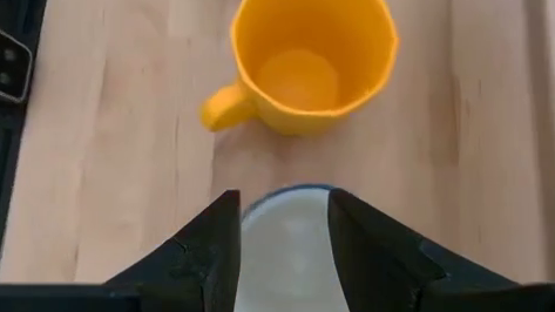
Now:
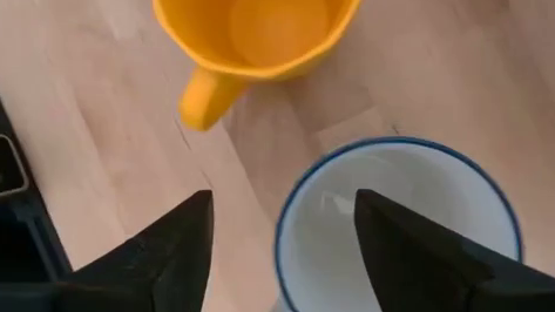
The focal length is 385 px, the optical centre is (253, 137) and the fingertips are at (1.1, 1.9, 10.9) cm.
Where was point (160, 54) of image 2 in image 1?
[195, 62]
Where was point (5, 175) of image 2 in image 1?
[12, 80]
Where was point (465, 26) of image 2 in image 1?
[422, 158]
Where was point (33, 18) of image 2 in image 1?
out of view
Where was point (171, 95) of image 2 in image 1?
[187, 99]
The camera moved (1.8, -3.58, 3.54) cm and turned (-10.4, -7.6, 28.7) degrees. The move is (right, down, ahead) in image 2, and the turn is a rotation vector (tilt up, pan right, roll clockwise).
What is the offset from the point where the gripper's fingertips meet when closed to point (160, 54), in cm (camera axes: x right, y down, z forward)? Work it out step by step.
Same point in image 1: (195, 62)
Lens distortion: small
With the camera's turn undone = (195, 62) rotated by (10.4, 7.6, -28.7) degrees = (196, 17)
Disparity in y = 17 - 54 = -37 px
Pixels from centre = 17 - 137 = -120 px
Depth = (focal length * move down - pixels from centre * move ahead) / disparity = (385 * (-3.58) - (-120) * 3.54) / (-37) = (-1378.3 - (-424.8)) / (-37) = -953.5 / (-37) = 25.8 cm
Right of the camera = (x - centre x) * depth / focal length = (160 - 253) * 25.8 / 385 = -6.2 cm
Down from the camera = (y - centre y) * depth / focal length = (54 - 137) * 25.8 / 385 = -5.6 cm
Offset = (right, down, depth) - fingertips = (-6.2, -5.6, 25.8) - (1.1, 1.9, 10.9) = (-7.3, -7.5, 14.9) cm
Between the fingers? no
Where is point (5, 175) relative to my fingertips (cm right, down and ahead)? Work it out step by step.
Same point in image 1: (12, 80)
Lens distortion: small
With the camera's turn undone = (12, 80) rotated by (10.4, 7.6, -28.7) degrees = (59, 122)
Disparity in x = 59 - 5 = 54 px
Pixels from centre = 59 - 253 = -194 px
Depth = (focal length * move right - pixels from centre * move ahead) / disparity = (385 * 1.8 - (-194) * 3.54) / 54 = (693 - (-686.76)) / 54 = 1379.76 / 54 = 25.6 cm
Right of the camera ~ -16.7 cm
Down from the camera ~ 2.6 cm
Offset = (right, down, depth) - fingertips = (-16.7, 2.6, 25.6) - (1.1, 1.9, 10.9) = (-17.8, 0.7, 14.7) cm
Between the fingers? no
